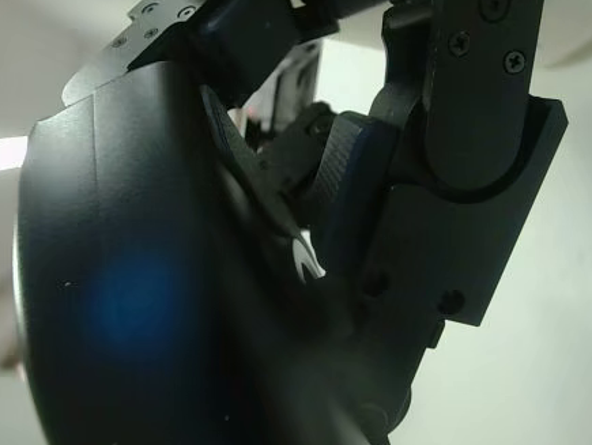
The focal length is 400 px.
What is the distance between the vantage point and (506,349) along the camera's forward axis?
146 mm

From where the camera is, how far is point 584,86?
110 millimetres

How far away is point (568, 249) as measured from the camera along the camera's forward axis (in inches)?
4.69

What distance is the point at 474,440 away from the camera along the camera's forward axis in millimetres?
163

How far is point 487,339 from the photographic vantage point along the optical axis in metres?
0.155

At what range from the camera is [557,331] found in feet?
0.408

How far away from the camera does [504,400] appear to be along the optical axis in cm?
14.7

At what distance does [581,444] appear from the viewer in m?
0.117

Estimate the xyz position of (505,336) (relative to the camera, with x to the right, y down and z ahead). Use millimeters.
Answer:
(76, 41, 146)

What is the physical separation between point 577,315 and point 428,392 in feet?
0.312

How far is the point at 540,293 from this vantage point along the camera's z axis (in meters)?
0.130

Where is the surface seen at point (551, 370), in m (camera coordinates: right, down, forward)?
(0.080, 0.046, 0.127)

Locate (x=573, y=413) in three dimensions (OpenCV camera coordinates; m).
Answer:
(0.082, 0.056, 0.120)
